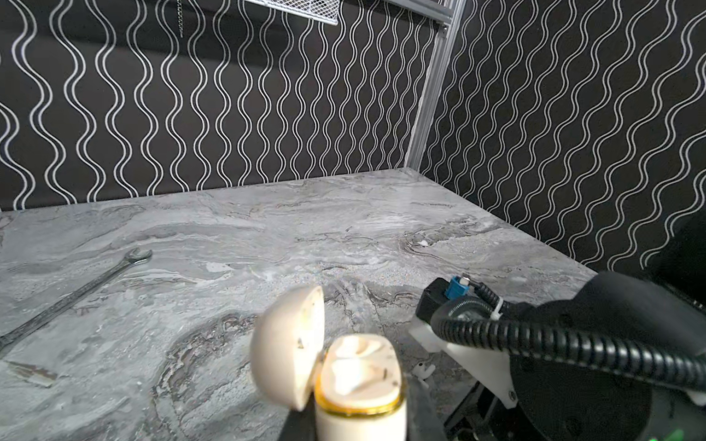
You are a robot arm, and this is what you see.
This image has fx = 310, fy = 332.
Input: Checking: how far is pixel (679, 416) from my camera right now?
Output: 4.2in
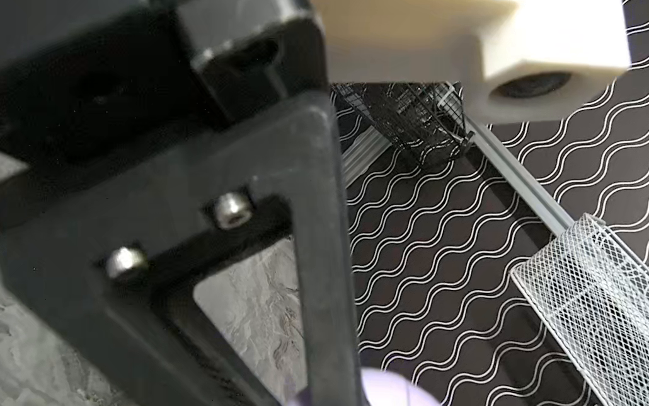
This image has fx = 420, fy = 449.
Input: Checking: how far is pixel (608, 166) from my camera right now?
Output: 22.5in
